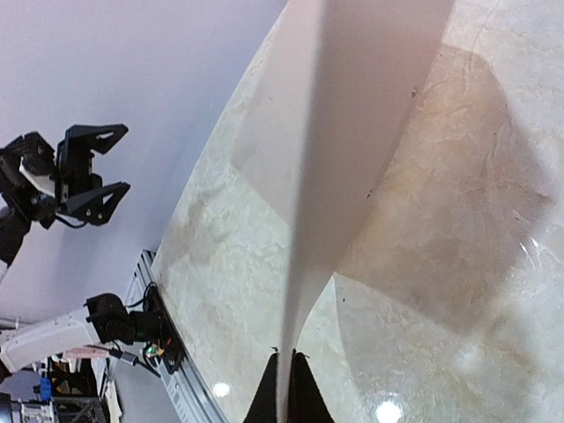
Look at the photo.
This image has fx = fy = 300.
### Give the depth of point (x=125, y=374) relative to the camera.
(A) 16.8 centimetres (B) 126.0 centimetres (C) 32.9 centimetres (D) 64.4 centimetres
(D)

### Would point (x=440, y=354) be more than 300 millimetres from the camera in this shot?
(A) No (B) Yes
(A)

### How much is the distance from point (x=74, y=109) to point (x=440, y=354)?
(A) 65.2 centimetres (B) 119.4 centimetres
(A)

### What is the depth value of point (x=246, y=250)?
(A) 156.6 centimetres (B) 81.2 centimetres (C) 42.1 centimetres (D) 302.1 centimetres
(C)

